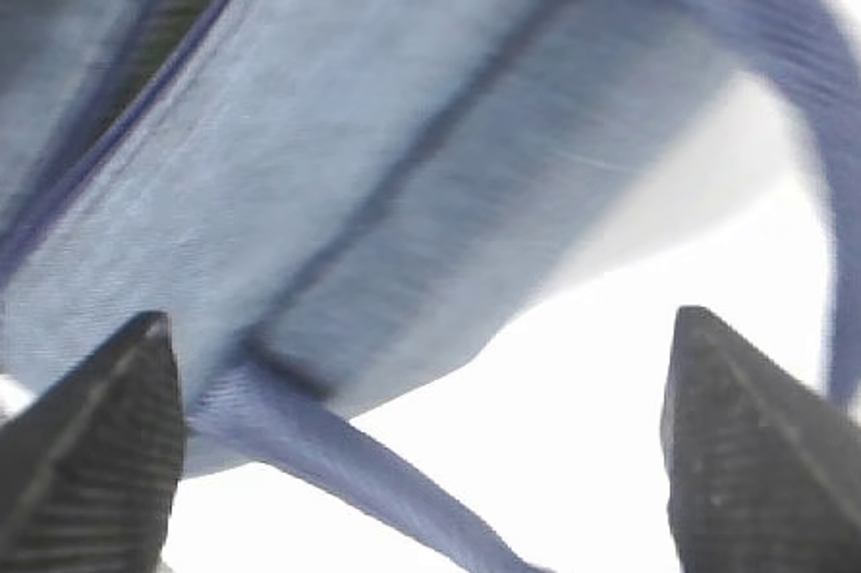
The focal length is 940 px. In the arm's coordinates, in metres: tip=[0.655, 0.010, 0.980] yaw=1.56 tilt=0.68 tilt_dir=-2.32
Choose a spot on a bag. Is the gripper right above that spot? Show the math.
Bag: at (439, 37)
Spot straight below the gripper: (727, 260)
Error right in the picture: about -0.013 m
Error up in the picture: about 0.048 m
Picture right, in the arm's axes = (cos(yaw), sin(yaw)) = (cos(1.56), sin(1.56)) = (0.011, 1.000)
Picture up, in the arm's axes = (-sin(yaw), cos(yaw)) = (-1.000, 0.011)
Move = error right * picture right + error up * picture up = -0.013 * (0.011, 1.000) + 0.048 * (-1.000, 0.011) = (-0.048, -0.012) m
Target = tip + move = (0.655, 0.010) + (-0.048, -0.012) = (0.607, -0.002) m
Distance to move = sqrt((-0.048)^2 + (-0.012)^2) = 0.049 m
Lined up (within 0.02 m)? 0.049 >= 0.02, so no
